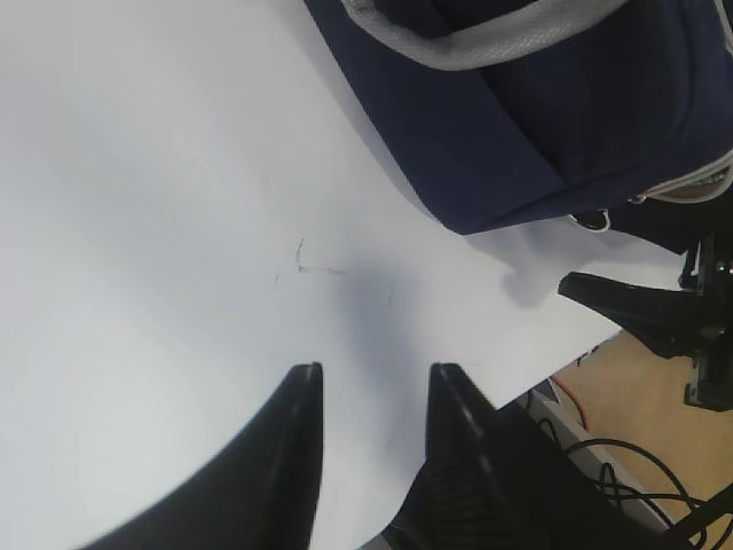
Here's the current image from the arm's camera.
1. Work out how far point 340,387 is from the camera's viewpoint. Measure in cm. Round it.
Point 340,387 is at a depth of 37 centimetres.
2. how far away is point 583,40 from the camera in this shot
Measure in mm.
Point 583,40 is at a depth of 213 millimetres.
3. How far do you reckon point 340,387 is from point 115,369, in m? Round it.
The distance of point 340,387 from point 115,369 is about 0.14 metres.
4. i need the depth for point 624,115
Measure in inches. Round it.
Looking through the camera, point 624,115 is about 8 inches away.
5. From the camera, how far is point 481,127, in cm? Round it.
Point 481,127 lies at roughly 27 centimetres from the camera.
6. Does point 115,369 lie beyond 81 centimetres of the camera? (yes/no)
No.
